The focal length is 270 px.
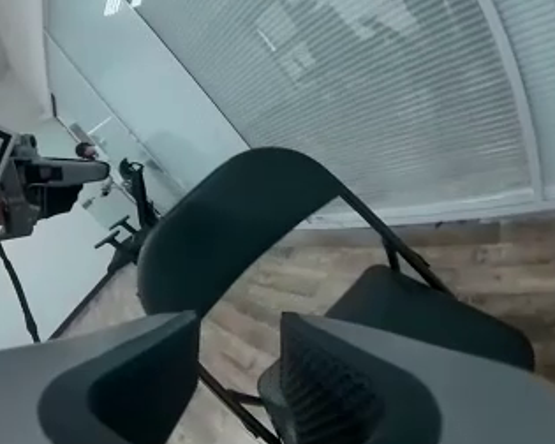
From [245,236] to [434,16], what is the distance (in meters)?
0.746

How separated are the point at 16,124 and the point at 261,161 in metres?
4.526

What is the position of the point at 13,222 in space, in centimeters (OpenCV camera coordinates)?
(-34.3, 1.3, 25.1)

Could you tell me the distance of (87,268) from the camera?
132.76 inches

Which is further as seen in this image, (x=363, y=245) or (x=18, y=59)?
(x=18, y=59)

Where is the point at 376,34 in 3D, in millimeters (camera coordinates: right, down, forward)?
(309, -541, 657)

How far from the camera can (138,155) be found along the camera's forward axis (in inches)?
88.26

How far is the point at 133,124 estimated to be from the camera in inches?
72.13

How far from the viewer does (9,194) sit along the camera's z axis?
0.769 ft

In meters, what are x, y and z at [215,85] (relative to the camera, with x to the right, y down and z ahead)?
(-0.282, -0.642, 1.121)

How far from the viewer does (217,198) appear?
50.7 centimetres

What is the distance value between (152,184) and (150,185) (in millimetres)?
112

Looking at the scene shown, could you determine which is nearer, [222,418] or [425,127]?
[425,127]

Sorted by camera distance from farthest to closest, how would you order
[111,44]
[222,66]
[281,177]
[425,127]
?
[111,44]
[222,66]
[425,127]
[281,177]

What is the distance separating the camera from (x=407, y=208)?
1.133 m

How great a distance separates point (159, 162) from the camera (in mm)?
2123

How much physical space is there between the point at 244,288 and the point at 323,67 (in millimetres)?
1275

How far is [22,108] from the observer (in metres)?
2.667

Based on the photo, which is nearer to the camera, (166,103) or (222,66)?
(222,66)

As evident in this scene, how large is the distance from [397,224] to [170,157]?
1.662m

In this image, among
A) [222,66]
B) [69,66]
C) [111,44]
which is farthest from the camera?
[69,66]

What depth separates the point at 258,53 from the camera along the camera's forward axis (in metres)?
0.888

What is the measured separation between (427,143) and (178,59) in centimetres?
116.0
